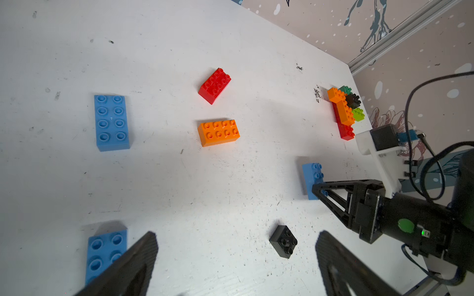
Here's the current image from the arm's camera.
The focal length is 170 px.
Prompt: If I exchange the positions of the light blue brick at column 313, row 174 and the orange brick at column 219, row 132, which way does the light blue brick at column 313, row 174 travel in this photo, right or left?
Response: left

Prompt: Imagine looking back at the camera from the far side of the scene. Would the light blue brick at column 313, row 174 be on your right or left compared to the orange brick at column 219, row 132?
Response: left

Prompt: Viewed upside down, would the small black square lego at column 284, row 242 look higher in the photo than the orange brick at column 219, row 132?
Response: yes

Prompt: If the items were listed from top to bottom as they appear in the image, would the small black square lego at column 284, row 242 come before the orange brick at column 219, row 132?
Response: no

